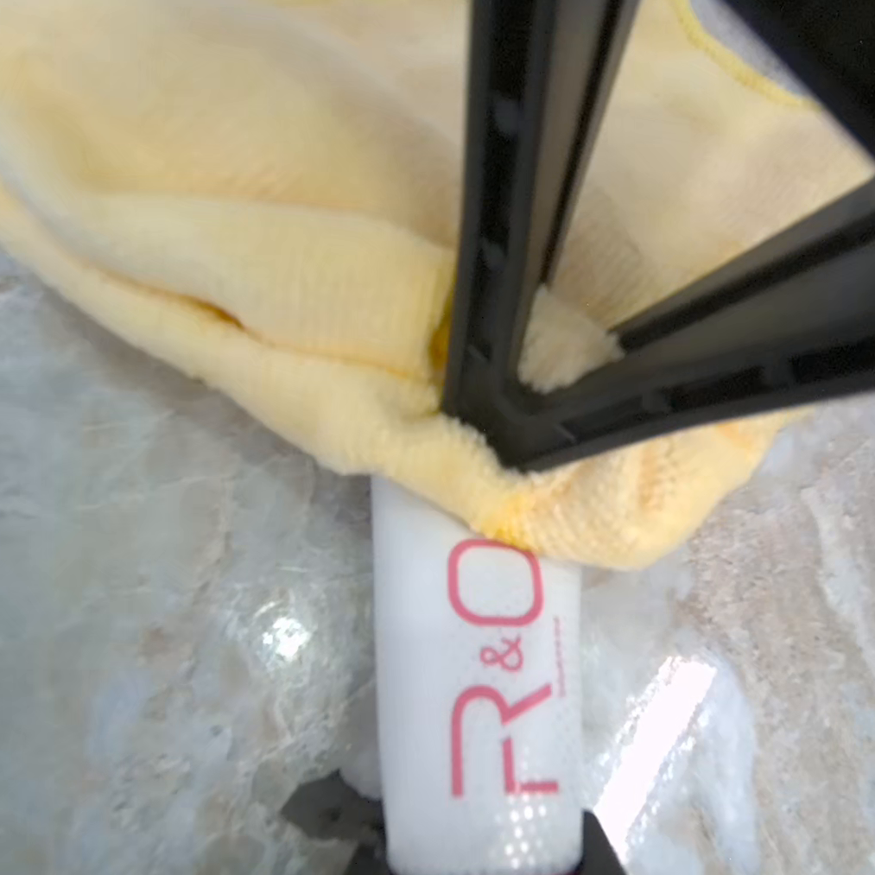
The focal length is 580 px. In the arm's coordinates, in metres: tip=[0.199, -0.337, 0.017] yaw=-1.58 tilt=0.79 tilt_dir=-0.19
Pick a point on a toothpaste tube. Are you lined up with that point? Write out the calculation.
Toothpaste tube: at (475, 687)
Where the gripper would land if lowered vertically: (488, 828)
Gap right in the image ≈ -0.006 m
Gap up in the image ≈ 0.021 m
Image right, in the arm's axes = (cos(yaw), sin(yaw)) = (cos(-1.58), sin(-1.58)) = (-0.009, -1.000)
Image up, in the arm's axes = (-sin(yaw), cos(yaw)) = (1.000, -0.009)
Move = gap right · image right + gap up · image up = -0.006 · (-0.009, -1.000) + 0.021 · (1.000, -0.009) = (0.021, 0.006) m
Goal = tip + move = (0.199, -0.337) + (0.021, 0.006) = (0.220, -0.331) m
Distance to move = √(0.021² + 0.006²) = 0.022 m
Lined up (within 0.02 m)? 0.022 ≥ 0.02, so no
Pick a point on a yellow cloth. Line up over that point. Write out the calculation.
Yellow cloth: at (225, 185)
Where the gripper would land if lowered vertically: (488, 828)
Gap right in the image ≈ -0.046 m
Gap up in the image ≈ 0.092 m
Image right, in the arm's axes = (cos(yaw), sin(yaw)) = (cos(-1.58), sin(-1.58)) = (-0.009, -1.000)
Image up, in the arm's axes = (-sin(yaw), cos(yaw)) = (1.000, -0.009)
Move = gap right · image right + gap up · image up = -0.046 · (-0.009, -1.000) + 0.092 · (1.000, -0.009) = (0.092, 0.045) m
Goal = tip + move = (0.199, -0.337) + (0.092, 0.045) = (0.291, -0.292) m
Distance to move = √(0.092² + 0.045²) = 0.102 m
Lined up before moving (within 0.02 m)? 0.102 ≥ 0.02, so no
